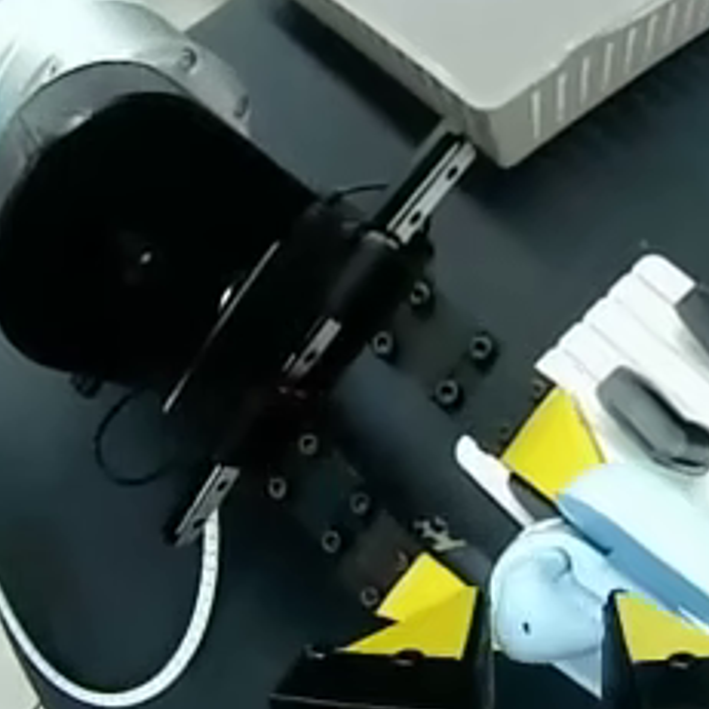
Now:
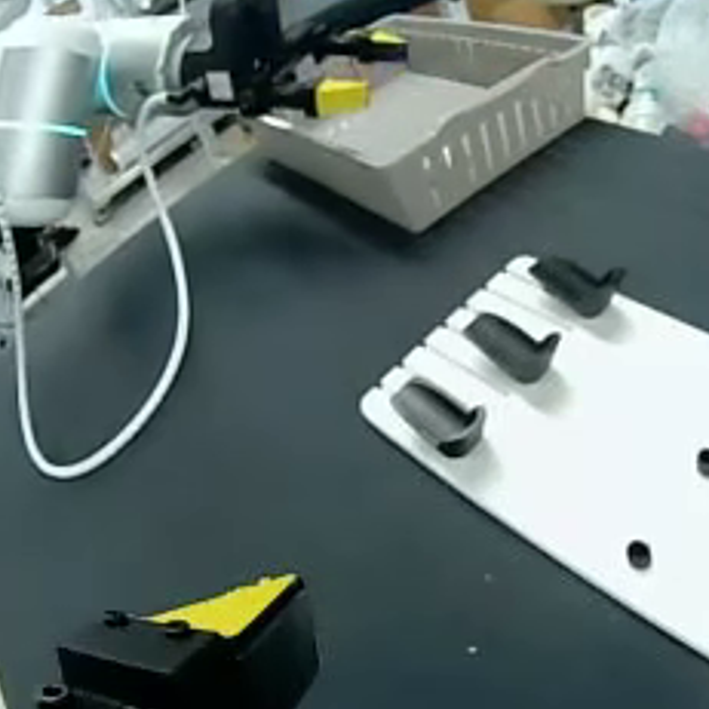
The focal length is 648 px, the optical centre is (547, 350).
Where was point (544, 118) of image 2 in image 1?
[675, 29]
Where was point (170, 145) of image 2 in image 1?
out of view
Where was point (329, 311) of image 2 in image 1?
hidden
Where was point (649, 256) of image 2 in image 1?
out of view
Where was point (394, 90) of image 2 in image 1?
out of view
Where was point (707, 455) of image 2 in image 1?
out of view
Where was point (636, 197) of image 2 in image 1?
out of view
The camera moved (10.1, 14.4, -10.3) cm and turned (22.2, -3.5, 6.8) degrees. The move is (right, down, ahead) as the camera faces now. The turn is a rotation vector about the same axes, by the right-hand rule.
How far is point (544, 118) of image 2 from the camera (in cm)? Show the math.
In image 1: (675, 29)
Lens distortion: too large to triangulate
Estimated depth: about 55.8 cm
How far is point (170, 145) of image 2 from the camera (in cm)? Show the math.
In image 1: out of view, so can't triangulate
Estimated depth: about 263.5 cm
